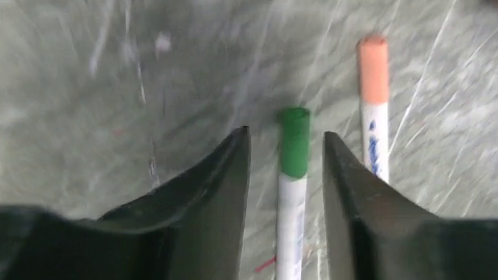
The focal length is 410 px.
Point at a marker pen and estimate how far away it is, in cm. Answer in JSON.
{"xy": [295, 153], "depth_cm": 17.7}
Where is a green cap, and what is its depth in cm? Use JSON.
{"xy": [295, 119], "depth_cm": 17.0}
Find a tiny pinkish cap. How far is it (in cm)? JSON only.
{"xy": [373, 49], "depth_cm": 17.8}
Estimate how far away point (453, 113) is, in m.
0.251
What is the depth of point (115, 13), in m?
0.120
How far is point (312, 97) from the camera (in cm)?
17.9
